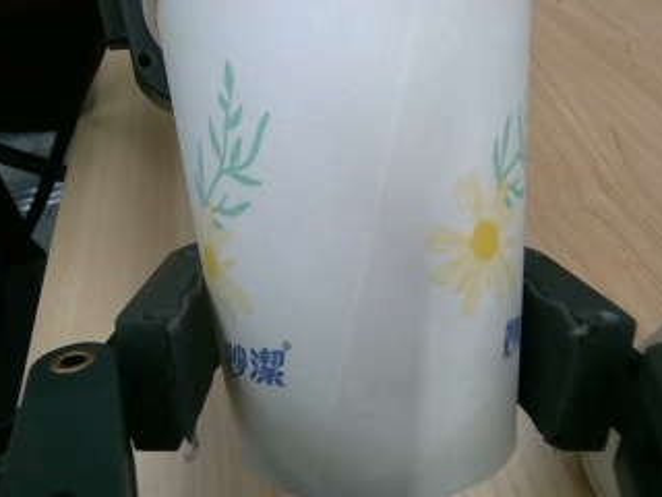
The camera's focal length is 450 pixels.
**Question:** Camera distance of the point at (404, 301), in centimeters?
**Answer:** 6.2 cm, roughly.

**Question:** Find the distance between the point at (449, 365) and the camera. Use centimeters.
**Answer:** I'd estimate 6.6 cm.

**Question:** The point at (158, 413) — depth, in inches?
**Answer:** 2.6 in, roughly.

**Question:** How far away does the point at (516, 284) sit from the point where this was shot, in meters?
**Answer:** Approximately 0.070 m.

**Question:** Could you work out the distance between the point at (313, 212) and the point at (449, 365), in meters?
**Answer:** Just about 0.030 m.

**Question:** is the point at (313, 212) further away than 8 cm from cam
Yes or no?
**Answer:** No

